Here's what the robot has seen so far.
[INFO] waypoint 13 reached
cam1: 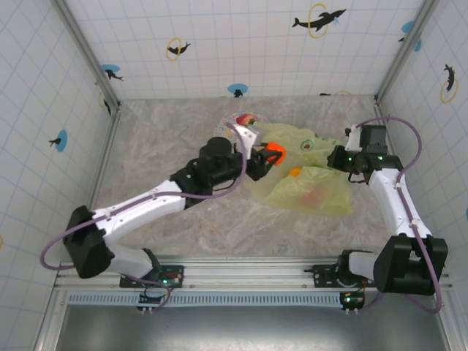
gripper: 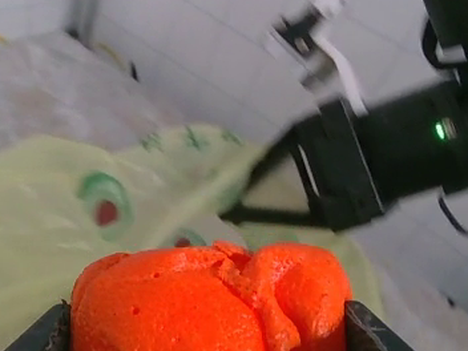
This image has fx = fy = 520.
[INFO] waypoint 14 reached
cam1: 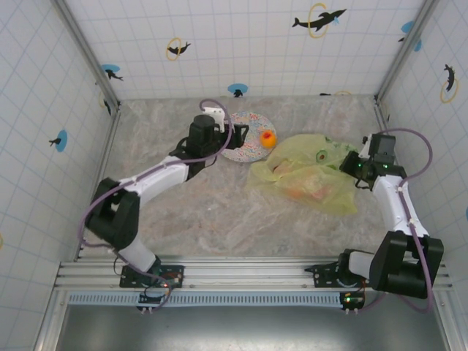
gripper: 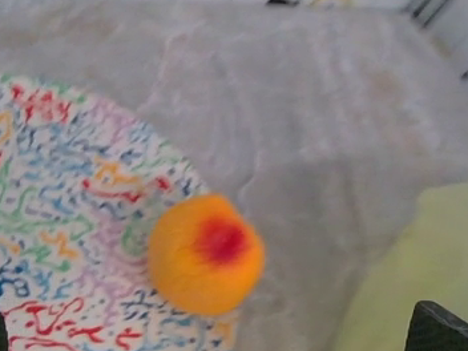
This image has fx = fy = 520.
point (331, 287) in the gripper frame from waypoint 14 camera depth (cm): 37.2
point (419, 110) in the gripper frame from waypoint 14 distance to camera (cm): 56.1
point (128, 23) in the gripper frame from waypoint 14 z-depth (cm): 43.8
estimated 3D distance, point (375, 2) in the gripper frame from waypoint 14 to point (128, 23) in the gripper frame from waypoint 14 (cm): 38.6
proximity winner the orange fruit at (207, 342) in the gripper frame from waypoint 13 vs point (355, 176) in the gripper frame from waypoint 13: orange fruit at (207, 342) in the gripper frame from waypoint 13
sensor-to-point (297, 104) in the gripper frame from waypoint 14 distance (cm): 47.5
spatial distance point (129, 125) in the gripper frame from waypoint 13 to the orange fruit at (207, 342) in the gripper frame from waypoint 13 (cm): 58.3
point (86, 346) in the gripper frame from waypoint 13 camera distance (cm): 7.6
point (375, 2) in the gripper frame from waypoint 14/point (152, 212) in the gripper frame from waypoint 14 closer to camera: point (152, 212) in the gripper frame from waypoint 14
